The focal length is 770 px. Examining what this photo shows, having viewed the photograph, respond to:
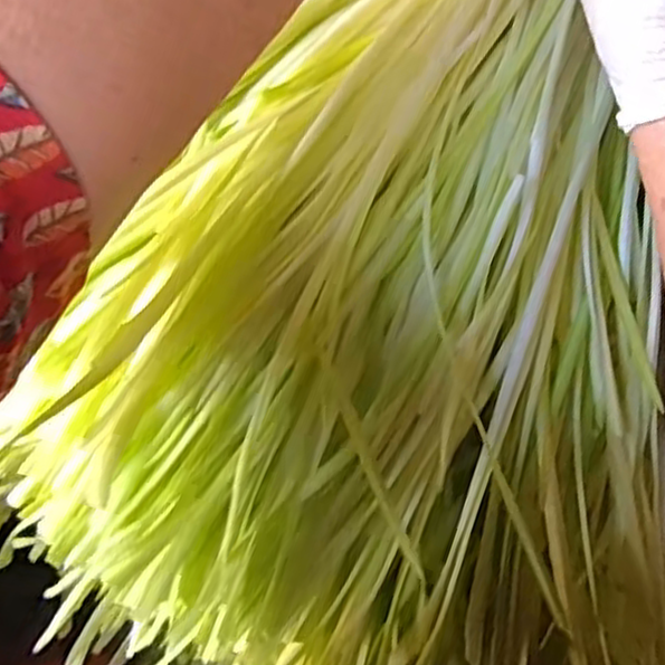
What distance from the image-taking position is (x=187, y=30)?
22.4 centimetres

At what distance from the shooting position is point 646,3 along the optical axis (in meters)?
0.254

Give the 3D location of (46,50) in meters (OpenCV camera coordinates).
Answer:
(-0.072, -0.073, 0.207)

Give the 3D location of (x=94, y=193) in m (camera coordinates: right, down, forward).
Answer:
(-0.065, -0.041, 0.231)

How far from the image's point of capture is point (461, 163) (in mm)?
306

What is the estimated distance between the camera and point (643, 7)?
0.837ft

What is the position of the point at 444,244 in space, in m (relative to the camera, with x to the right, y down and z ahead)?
(0.046, -0.036, 0.307)

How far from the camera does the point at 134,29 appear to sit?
0.708 ft

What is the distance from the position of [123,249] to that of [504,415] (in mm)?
168

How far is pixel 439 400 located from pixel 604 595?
10.9 cm

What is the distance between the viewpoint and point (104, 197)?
0.774 feet

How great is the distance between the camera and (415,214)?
0.305 meters

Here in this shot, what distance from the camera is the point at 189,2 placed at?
223 millimetres

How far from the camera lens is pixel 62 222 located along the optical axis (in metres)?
0.228

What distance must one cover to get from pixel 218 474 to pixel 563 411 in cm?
14.0

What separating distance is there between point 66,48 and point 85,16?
0.034ft

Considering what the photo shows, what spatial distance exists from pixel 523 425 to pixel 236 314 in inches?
4.83
